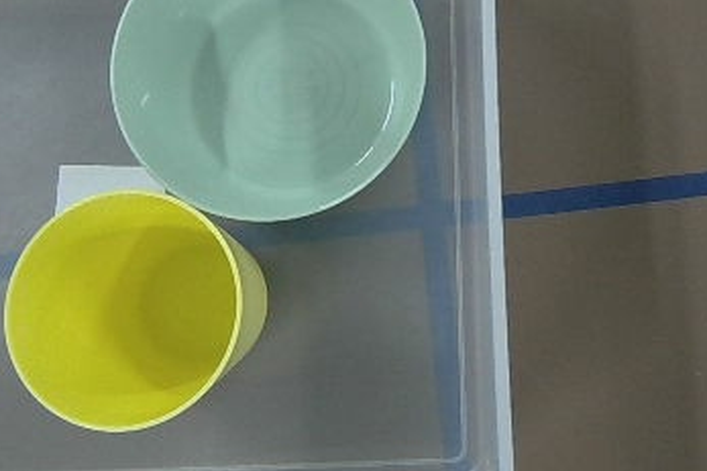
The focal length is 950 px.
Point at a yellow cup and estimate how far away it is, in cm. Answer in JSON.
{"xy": [133, 302], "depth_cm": 37.7}
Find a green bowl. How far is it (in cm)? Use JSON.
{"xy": [269, 43], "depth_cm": 40.7}
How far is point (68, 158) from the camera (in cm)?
39.8
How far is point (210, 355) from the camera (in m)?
0.38
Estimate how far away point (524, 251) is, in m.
0.39
